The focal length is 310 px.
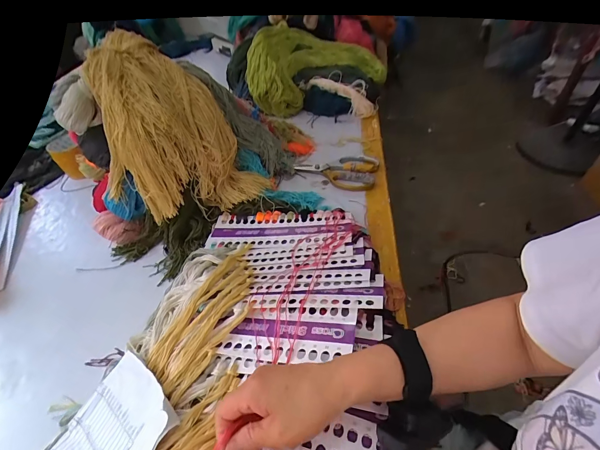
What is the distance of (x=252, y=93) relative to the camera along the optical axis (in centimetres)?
88.7

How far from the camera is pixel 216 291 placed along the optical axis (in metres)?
0.431

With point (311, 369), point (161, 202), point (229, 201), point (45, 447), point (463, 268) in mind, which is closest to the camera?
point (311, 369)

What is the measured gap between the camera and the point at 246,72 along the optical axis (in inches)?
34.93

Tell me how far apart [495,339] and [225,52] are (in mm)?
1488

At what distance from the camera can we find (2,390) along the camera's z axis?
0.423 metres

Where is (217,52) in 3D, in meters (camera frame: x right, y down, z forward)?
(-0.373, -0.784, 1.402)

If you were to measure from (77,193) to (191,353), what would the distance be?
1.860 ft

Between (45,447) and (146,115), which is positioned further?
(146,115)

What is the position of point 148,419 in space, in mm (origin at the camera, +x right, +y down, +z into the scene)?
(-155, 200, 318)

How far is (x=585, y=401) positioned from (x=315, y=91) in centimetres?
94.0

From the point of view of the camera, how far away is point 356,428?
29.5 cm

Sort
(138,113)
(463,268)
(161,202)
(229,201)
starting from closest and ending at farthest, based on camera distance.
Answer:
1. (138,113)
2. (161,202)
3. (229,201)
4. (463,268)

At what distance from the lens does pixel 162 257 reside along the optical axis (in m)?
0.551

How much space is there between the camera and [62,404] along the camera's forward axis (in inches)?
15.73

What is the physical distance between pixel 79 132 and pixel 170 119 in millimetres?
160

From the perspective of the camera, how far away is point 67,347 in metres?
0.455

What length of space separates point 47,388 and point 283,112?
78.2 centimetres

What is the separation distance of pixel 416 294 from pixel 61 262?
113.2 centimetres

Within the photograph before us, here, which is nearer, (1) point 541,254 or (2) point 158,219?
(1) point 541,254

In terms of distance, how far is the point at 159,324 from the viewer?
0.423 metres

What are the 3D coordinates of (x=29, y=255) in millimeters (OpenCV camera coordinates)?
(-514, 58, 588)

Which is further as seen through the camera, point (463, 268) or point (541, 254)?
point (463, 268)
